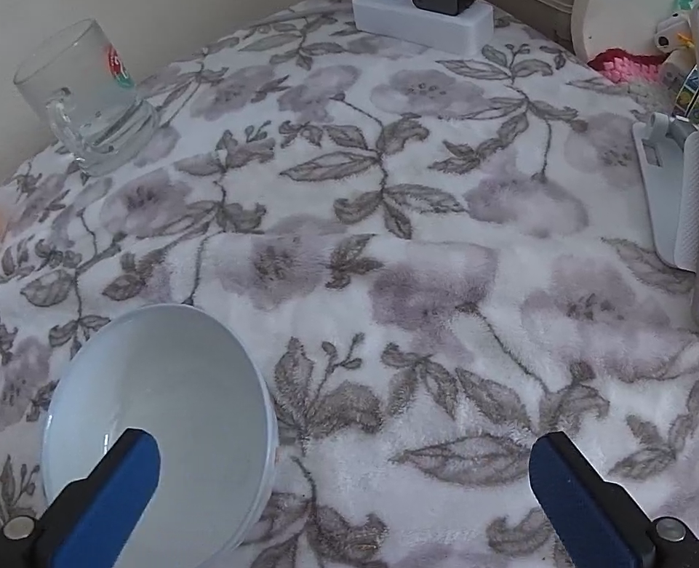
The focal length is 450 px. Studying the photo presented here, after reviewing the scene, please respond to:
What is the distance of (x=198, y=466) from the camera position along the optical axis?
0.187 m

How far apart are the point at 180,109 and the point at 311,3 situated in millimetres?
188

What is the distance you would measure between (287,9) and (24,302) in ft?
1.236

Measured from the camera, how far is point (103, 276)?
0.262 meters

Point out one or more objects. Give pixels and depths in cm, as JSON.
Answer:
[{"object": "stand", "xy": [689, 207], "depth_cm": 16.4}, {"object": "charger block", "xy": [428, 1], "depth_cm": 29.0}]

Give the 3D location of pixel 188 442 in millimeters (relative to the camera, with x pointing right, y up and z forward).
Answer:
(-75, -74, 190)

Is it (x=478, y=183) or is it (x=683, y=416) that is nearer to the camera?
(x=683, y=416)

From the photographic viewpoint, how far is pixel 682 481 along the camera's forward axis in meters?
0.142

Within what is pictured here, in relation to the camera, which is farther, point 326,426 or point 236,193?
point 236,193

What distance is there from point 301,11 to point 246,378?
39.1 cm

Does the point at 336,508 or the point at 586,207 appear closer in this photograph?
the point at 336,508

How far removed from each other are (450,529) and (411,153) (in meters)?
0.206

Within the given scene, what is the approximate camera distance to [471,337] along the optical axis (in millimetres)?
197

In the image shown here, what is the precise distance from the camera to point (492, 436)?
173 millimetres

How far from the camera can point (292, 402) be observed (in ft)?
0.653

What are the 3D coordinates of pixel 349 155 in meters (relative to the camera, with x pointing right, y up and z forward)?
(0.000, 0.080, 0.271)

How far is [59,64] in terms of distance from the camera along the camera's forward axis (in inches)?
9.48

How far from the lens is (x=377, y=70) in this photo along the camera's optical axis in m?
0.314
